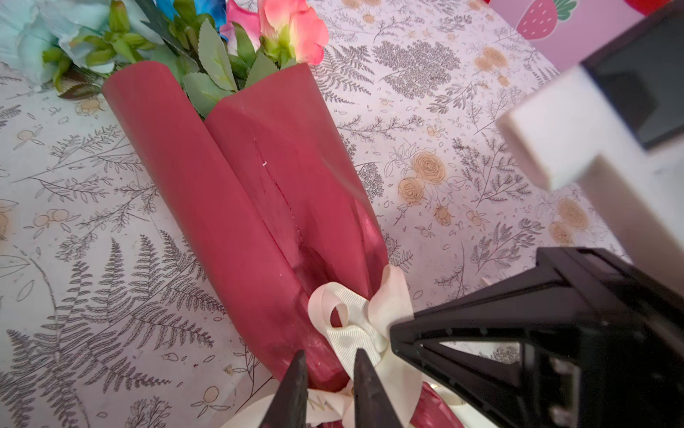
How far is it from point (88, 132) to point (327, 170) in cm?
20.7

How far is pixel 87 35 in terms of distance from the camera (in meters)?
0.171

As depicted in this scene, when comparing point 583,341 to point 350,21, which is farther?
point 350,21

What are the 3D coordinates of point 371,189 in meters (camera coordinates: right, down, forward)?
(0.038, -0.031, 0.235)

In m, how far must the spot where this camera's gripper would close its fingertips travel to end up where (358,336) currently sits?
0.039

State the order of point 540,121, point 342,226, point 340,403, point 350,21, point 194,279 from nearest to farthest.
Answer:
point 540,121 → point 340,403 → point 342,226 → point 194,279 → point 350,21

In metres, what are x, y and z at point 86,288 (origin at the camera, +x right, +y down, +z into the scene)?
(-0.163, 0.039, 0.158)

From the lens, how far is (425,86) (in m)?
0.319

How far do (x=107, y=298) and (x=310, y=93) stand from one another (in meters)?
0.210

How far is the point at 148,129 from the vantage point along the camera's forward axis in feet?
0.451

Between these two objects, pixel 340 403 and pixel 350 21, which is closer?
pixel 340 403

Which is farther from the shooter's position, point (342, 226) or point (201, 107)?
point (201, 107)

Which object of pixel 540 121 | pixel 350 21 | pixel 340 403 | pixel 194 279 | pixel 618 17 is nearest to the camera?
pixel 540 121

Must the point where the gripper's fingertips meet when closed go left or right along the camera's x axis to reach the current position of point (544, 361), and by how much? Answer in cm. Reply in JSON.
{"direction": "right", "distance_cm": 8.2}

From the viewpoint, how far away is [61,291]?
15.5 cm

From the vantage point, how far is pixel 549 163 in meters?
0.077

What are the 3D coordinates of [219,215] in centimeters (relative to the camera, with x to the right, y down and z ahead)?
(-6.3, -0.4, 13.3)

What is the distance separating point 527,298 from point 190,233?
0.169 metres

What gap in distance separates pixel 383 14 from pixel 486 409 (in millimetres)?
463

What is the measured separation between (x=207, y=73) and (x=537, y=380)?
26.3 cm

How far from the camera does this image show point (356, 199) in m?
0.166

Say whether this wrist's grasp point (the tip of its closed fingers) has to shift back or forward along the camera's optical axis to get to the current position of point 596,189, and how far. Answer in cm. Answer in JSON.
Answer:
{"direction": "back", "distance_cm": 1.8}

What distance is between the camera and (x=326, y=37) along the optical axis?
0.252 metres

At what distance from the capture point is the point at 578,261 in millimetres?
110

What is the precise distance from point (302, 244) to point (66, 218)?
0.570 ft

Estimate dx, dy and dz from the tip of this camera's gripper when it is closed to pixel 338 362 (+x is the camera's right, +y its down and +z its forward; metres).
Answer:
(0.004, 0.019, 0.035)

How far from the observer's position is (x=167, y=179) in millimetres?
138
